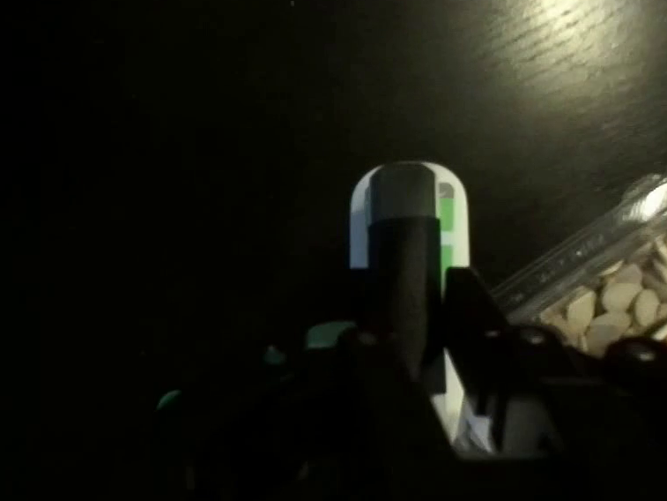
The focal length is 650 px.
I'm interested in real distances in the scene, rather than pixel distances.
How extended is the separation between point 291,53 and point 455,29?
86 mm

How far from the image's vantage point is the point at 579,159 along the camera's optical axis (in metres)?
0.333

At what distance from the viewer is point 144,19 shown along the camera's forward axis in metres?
0.347

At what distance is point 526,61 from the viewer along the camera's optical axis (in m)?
0.335

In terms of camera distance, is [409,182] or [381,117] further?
[381,117]

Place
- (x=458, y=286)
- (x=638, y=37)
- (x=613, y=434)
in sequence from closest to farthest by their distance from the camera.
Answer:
1. (x=613, y=434)
2. (x=458, y=286)
3. (x=638, y=37)

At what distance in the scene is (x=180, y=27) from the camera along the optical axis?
346 millimetres

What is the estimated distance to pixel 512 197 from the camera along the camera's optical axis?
1.100 feet

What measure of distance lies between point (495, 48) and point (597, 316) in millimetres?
143

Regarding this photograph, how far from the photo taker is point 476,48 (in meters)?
0.337

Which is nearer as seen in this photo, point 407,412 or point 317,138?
point 407,412

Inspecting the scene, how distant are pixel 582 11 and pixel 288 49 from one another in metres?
0.151

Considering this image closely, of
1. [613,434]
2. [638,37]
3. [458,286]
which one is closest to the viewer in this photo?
[613,434]

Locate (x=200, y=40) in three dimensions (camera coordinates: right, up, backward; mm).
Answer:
(-72, 114, -346)

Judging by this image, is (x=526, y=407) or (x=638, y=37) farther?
(x=638, y=37)

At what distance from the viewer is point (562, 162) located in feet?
1.095

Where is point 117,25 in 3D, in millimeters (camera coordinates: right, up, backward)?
(-119, 124, -348)

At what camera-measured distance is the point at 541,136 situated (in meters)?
0.334

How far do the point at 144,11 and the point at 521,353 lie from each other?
305mm

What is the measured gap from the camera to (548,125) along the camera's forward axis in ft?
1.097

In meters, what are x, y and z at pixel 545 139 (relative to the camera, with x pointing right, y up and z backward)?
(0.108, 0.056, -0.334)

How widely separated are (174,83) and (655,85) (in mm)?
248

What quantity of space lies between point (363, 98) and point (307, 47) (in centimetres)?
4.1
